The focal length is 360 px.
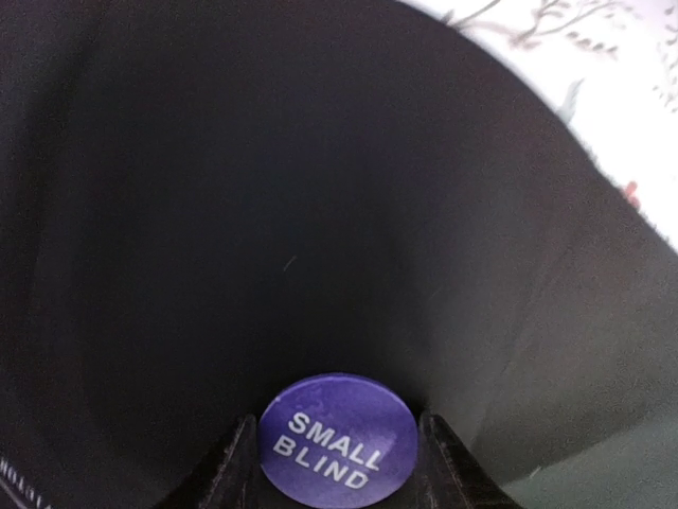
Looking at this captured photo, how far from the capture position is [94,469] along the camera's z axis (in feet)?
0.320

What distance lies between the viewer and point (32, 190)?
3.70 inches

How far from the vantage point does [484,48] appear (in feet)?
0.304

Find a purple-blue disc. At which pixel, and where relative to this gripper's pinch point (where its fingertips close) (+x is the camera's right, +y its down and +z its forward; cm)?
(339,445), offset (0.1, 0.0, -0.8)

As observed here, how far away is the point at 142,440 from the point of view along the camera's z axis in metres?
0.097

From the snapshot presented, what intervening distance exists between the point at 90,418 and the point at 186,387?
1.78 inches

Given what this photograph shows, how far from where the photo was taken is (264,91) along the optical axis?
9.3cm

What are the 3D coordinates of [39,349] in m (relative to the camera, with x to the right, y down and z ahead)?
(-0.106, 0.036, 0.096)

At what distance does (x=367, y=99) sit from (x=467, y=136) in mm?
30

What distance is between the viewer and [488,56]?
0.092m

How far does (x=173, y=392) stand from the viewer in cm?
9.6

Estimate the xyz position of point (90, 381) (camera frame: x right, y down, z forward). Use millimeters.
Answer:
(-82, 44, 96)

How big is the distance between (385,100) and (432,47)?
24 millimetres

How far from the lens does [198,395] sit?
9.6 centimetres

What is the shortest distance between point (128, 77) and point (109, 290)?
67mm
